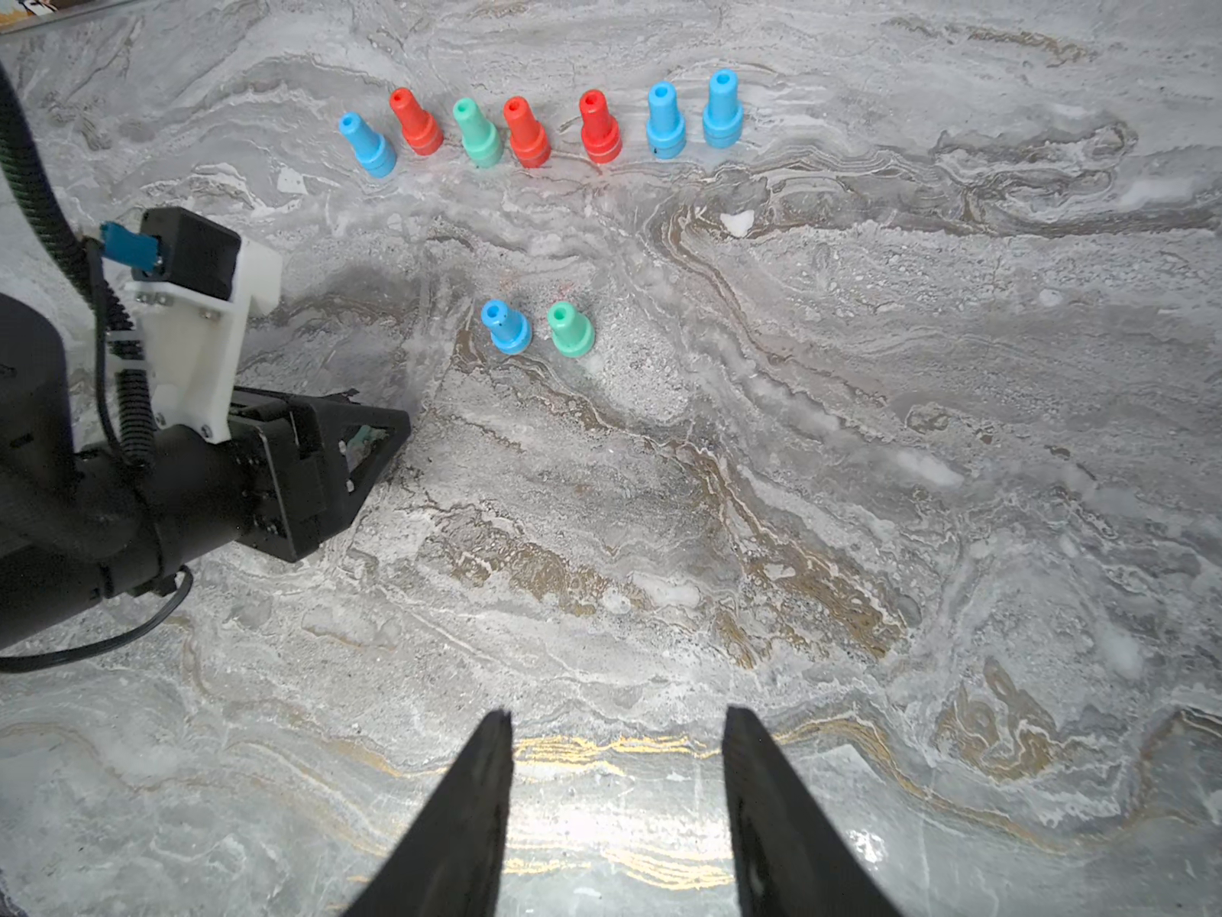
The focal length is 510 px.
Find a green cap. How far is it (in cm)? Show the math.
Position in the image: (570, 326)
Opposite edges: (565, 301), (578, 356)
Size in pixels = √((578 - 565)² + (356 - 301)²) = 57 px
True size ≈ 3.3 cm
Depth = focal length · true size / size in pixels = 510 · 3.3 / 57 = 29.5 cm
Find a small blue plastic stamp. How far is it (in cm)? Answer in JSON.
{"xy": [509, 326], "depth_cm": 31.7}
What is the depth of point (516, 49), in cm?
40.1
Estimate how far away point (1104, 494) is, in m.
0.260
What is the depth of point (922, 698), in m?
0.256
